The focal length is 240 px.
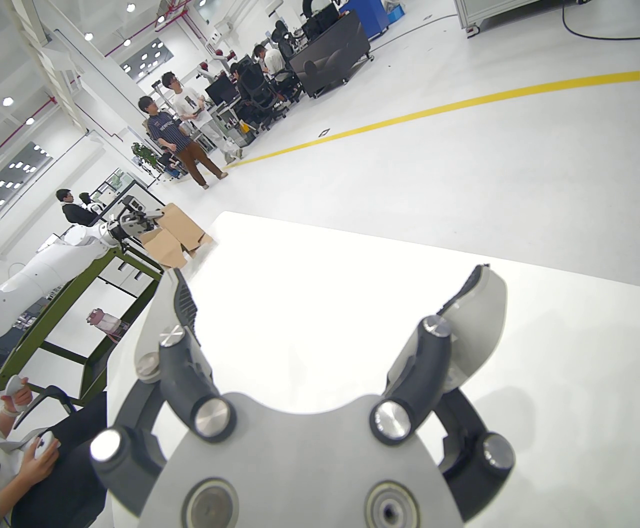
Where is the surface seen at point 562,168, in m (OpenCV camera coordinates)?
(0.994, -0.327, 0.871)

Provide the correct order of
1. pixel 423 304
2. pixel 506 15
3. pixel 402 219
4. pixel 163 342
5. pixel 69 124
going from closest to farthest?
1. pixel 163 342
2. pixel 423 304
3. pixel 402 219
4. pixel 506 15
5. pixel 69 124

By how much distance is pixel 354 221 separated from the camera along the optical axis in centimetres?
142.7

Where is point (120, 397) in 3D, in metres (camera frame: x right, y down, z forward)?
(-0.442, 0.336, 0.501)

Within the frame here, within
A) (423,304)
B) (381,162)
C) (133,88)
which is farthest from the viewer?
(133,88)

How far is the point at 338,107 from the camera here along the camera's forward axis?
113.34 inches

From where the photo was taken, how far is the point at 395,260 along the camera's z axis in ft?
1.035

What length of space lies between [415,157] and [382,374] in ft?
5.014

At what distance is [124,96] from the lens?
4371mm

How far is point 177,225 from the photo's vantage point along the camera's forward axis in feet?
2.297

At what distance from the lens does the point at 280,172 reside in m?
2.628

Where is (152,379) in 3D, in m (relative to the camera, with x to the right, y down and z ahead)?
(-0.053, 0.042, 0.074)

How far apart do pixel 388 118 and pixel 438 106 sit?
425 millimetres

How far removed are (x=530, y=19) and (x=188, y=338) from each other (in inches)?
126.99

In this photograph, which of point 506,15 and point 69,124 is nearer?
point 506,15

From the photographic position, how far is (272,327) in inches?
14.76

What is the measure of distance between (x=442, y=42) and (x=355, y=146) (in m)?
1.814

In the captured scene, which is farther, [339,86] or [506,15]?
[339,86]

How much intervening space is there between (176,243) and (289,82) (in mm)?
3988

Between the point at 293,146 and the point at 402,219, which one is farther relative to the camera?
the point at 293,146

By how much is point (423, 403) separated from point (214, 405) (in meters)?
0.054

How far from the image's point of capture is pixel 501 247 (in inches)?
32.97

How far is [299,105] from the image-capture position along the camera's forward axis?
161.22 inches
